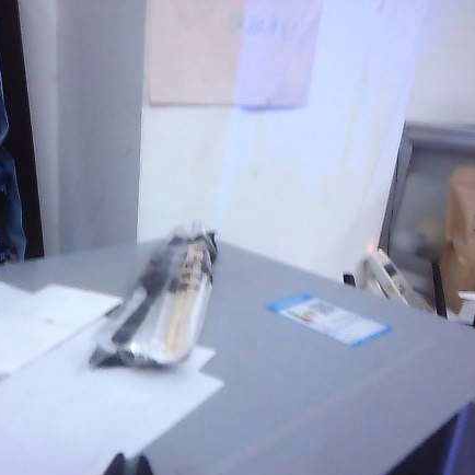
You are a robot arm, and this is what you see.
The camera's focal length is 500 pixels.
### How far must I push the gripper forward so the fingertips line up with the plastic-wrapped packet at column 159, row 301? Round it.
approximately 18 cm

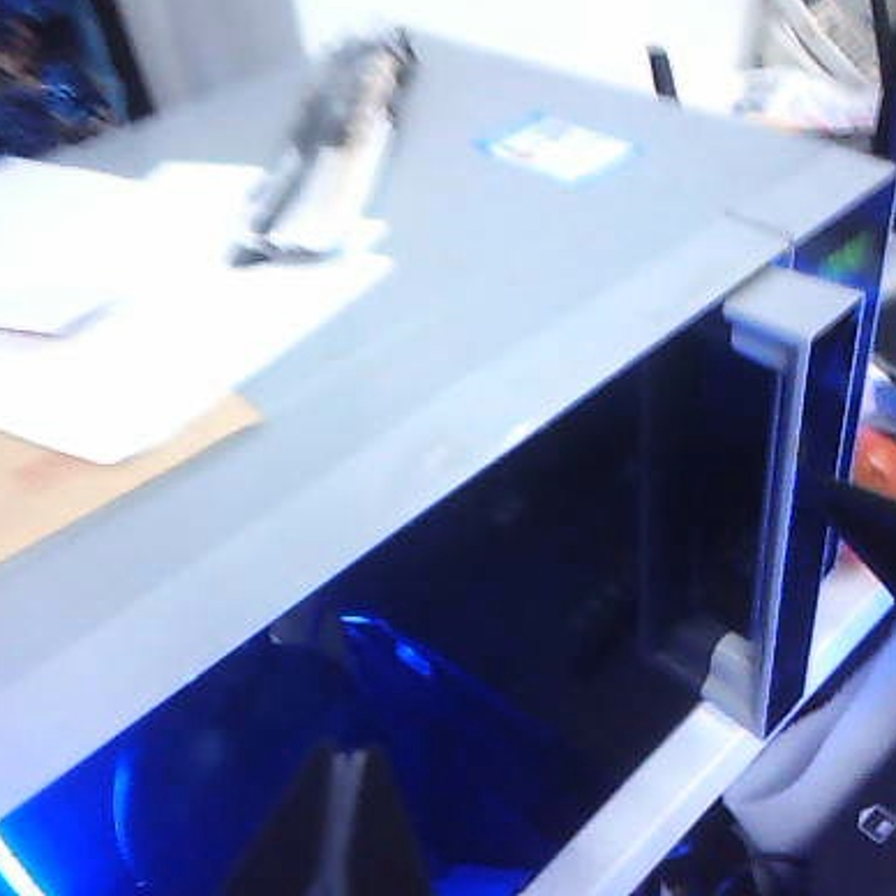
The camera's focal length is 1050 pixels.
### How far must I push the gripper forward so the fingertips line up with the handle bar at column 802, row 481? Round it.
approximately 26 cm

